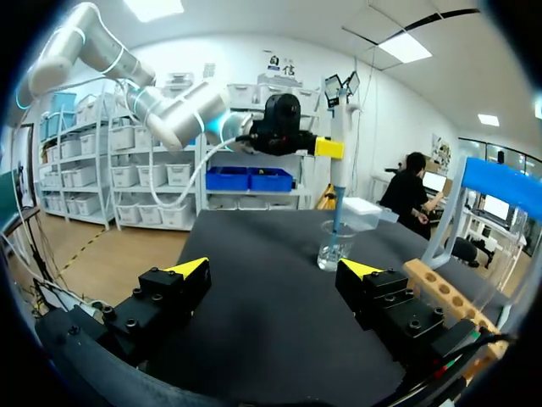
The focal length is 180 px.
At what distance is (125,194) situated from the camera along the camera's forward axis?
168.0cm

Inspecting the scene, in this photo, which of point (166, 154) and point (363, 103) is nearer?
point (166, 154)

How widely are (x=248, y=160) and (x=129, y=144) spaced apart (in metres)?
1.471

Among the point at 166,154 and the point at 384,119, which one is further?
the point at 384,119

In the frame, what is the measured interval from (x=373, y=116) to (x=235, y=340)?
306.0 cm

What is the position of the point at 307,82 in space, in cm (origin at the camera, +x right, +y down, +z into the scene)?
(44.4, -154.3, 200.2)

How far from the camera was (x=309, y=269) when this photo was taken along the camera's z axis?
315 mm

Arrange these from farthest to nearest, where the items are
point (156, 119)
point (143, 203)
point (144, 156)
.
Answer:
1. point (144, 156)
2. point (143, 203)
3. point (156, 119)

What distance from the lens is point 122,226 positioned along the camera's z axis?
164.6cm

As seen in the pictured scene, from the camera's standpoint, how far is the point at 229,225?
46.8cm

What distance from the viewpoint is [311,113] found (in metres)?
1.646

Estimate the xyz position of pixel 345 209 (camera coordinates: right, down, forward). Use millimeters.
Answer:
(218, 32, 516)

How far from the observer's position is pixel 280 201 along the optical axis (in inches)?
89.85

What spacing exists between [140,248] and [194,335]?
1.776m

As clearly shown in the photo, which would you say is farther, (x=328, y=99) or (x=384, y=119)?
(x=384, y=119)

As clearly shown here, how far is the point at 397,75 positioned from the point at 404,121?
34.76 inches

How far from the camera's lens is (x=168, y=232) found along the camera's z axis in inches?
68.83

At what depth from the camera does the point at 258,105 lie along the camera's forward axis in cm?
152.7

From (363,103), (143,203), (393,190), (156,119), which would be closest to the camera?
(156,119)

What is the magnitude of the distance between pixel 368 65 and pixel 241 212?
3133 mm

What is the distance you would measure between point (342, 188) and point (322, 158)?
220.8cm

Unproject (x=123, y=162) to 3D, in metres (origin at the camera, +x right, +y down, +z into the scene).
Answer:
(-2.086, -0.495, 1.770)

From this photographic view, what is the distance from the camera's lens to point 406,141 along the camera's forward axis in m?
2.548
